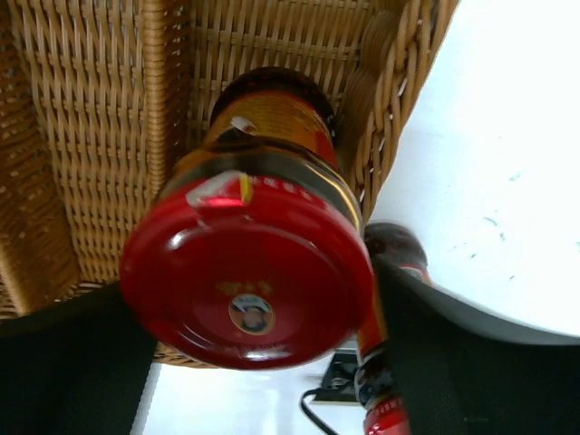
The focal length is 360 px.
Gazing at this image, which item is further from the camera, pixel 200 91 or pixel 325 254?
pixel 200 91

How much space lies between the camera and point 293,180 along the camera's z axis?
89 mm

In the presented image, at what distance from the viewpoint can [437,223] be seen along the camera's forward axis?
26.4 cm

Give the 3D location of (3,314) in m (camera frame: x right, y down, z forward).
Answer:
(-0.209, 0.066, 0.255)

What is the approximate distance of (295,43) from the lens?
178 mm

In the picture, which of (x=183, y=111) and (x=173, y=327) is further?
(x=183, y=111)

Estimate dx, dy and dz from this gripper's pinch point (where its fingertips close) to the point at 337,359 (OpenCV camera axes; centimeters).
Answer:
(5.7, 13.0, 23.0)

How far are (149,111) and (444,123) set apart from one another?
0.546ft

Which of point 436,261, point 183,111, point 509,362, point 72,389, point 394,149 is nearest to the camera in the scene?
point 509,362

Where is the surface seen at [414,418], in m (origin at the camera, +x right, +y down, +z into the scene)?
(0.038, 0.060, 0.107)

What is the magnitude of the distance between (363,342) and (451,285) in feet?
0.468

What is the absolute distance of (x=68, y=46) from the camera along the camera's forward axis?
17.4 cm

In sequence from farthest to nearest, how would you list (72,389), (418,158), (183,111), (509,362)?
(418,158) → (183,111) → (72,389) → (509,362)

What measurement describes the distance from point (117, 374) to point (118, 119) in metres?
0.148

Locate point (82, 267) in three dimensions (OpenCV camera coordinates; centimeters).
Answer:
(-16.2, 3.5, 27.4)

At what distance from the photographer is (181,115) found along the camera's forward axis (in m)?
0.181

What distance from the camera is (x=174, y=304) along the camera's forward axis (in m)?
0.094

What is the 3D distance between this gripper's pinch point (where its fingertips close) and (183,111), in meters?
0.094

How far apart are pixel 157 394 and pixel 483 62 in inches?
17.83

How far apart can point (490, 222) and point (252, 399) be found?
1.108ft

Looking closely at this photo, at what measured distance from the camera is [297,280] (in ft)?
0.291

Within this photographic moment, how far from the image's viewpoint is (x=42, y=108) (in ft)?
0.636

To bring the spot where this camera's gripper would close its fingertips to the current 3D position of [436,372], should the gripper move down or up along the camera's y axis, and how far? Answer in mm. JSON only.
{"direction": "down", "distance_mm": 22}

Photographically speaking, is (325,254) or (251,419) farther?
(251,419)

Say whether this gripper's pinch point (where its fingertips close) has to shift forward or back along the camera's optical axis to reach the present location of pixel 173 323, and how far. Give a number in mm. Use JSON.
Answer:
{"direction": "back", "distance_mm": 51}

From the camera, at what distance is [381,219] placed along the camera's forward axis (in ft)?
0.856
